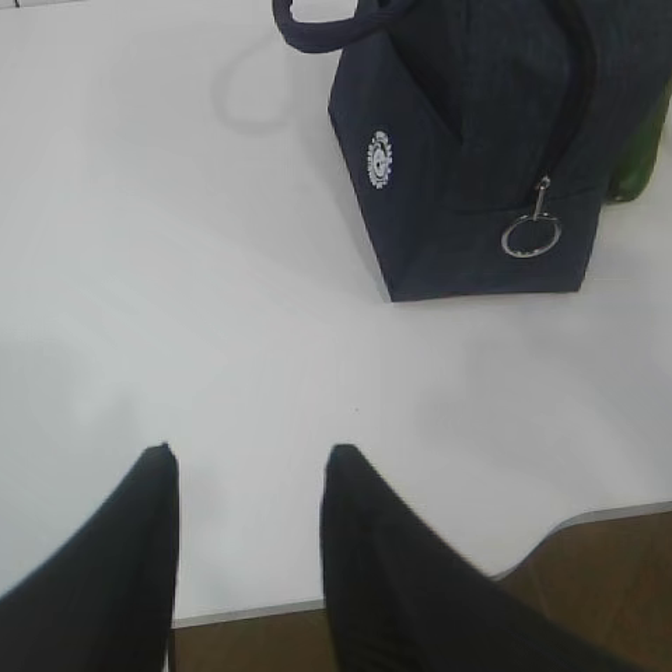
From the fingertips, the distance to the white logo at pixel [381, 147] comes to 36.3 cm.
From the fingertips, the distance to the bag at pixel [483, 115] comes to 28.5 cm.
